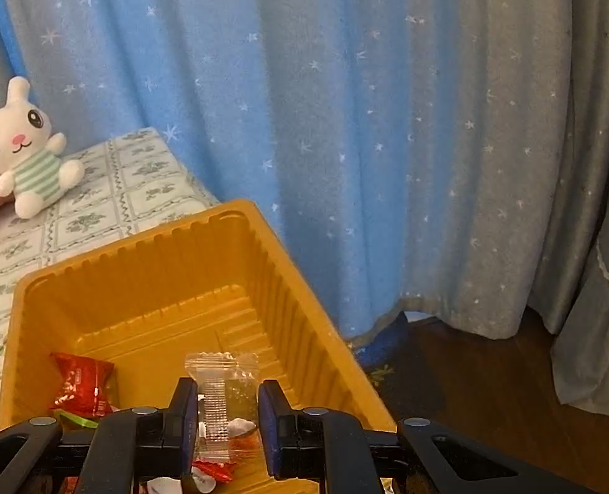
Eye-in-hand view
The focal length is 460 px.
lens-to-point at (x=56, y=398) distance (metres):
0.276
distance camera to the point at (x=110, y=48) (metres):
0.689
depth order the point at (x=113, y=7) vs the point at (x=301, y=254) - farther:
point at (x=301, y=254)
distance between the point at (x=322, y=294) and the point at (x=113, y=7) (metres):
0.774
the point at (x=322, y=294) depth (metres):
1.116
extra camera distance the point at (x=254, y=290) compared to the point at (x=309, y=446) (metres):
0.286
